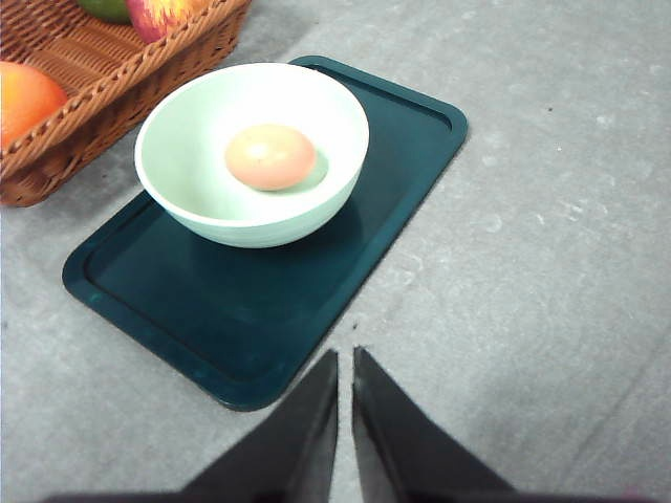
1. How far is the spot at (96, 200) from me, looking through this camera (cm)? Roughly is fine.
33 cm
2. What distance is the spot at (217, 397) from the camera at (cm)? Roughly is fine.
24 cm
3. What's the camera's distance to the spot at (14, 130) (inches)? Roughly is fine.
12 in
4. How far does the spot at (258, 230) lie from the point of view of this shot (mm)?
249 mm
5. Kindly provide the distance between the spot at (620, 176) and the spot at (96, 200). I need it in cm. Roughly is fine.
36 cm
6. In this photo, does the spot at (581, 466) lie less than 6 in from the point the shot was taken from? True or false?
false
